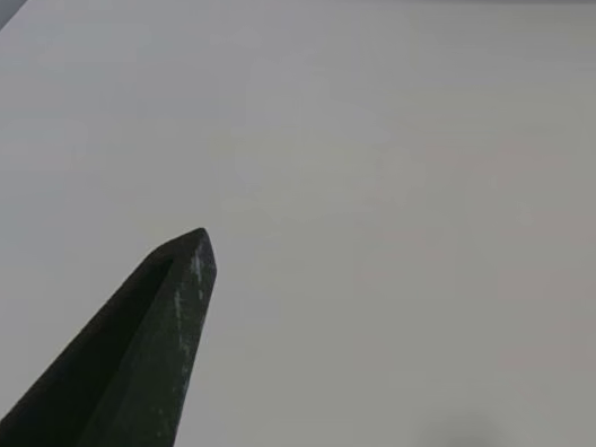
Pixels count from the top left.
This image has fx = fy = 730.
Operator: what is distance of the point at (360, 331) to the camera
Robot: Approximately 23.2 cm.
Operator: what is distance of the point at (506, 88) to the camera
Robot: Approximately 33.2 cm.
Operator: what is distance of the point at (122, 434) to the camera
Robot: Approximately 8.6 cm.
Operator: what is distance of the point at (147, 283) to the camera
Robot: Approximately 10.9 cm.
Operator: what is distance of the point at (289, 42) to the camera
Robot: Approximately 38.6 cm.
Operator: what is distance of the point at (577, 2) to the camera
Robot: Approximately 39.2 cm.
